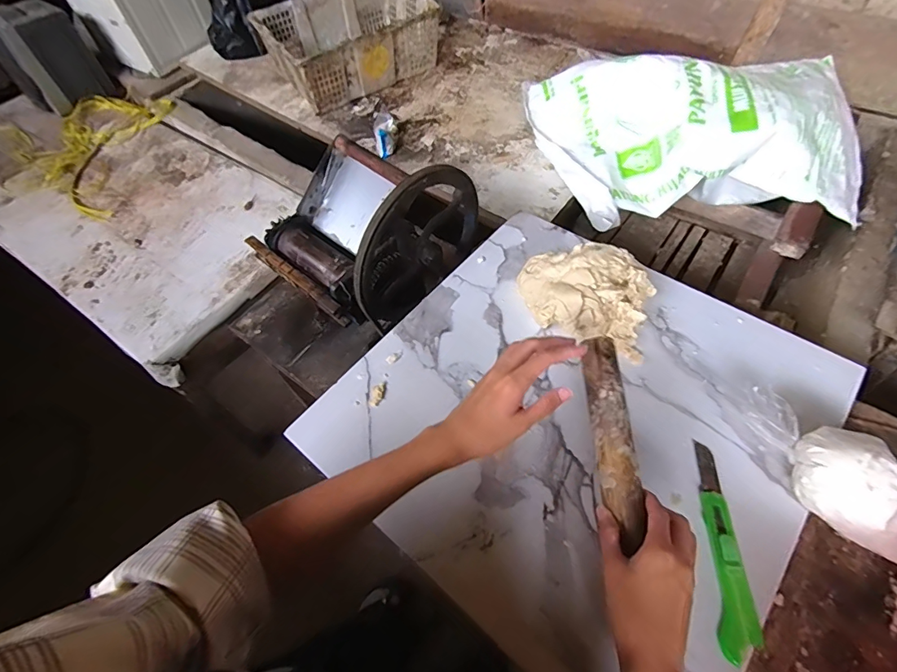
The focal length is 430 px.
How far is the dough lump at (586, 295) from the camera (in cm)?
56.6
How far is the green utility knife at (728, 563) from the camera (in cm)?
42.4
